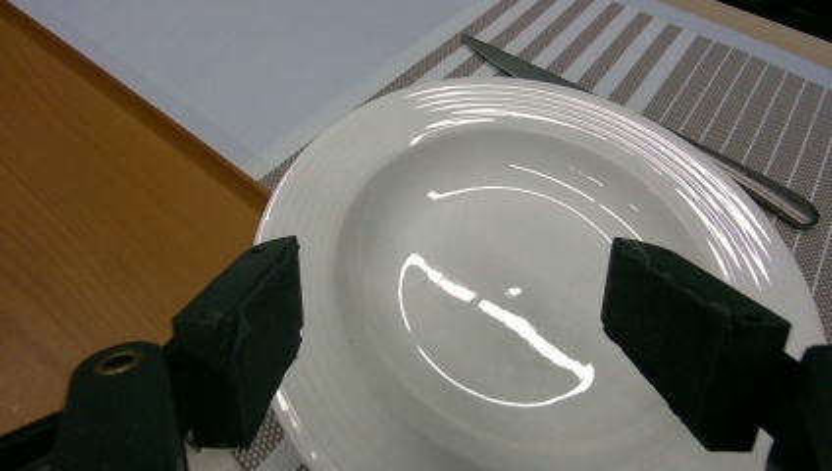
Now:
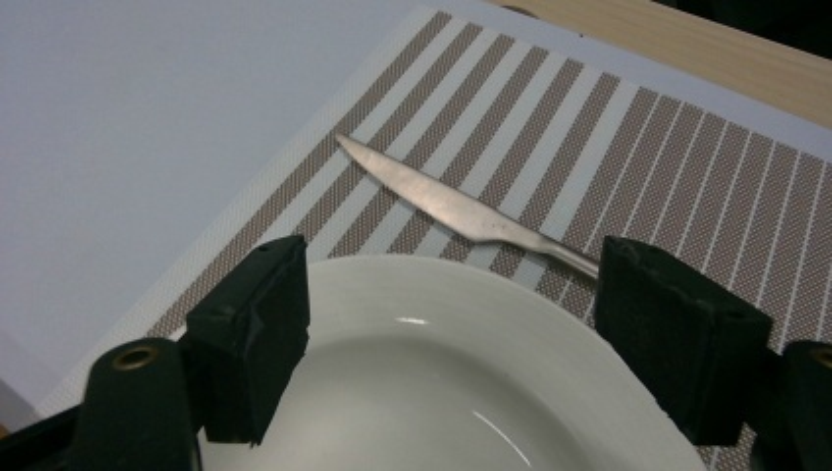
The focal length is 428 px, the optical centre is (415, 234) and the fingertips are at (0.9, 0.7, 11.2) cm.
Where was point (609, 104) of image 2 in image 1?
[674, 42]
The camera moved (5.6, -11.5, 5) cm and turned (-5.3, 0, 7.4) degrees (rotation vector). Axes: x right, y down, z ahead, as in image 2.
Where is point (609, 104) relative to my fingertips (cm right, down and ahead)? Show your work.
In image 1: (674, 42)
Lens distortion: small
Without the rotation = (674, 42) rotated by (5.3, 0, -7.4) degrees = (656, -42)
Parallax in y = -42 − 104 = -146 px
Pixels from centre = -42 − 234 = -276 px
Depth = (focal length × move down − pixels from centre × move ahead) / parallax = (428 × (-11.5) − (-276) × 5) / (-146) = (-4922 − (-1380)) / (-146) = -3542 / (-146) = 24.3 cm
Right of the camera = (x − centre x) × depth / focal length = (609 − 415) × 24.3 / 428 = 11.0 cm
Down from the camera = (y − centre y) × depth / focal length = (104 − 234) × 24.3 / 428 = -7.4 cm
From the fingertips = (right, down, depth) − fingertips = (11.0, -7.4, 24.3) − (0.9, 0.7, 11.2) = (10.1, -8.1, 13.1) cm
If I closed now, would that point be between the fingertips? no
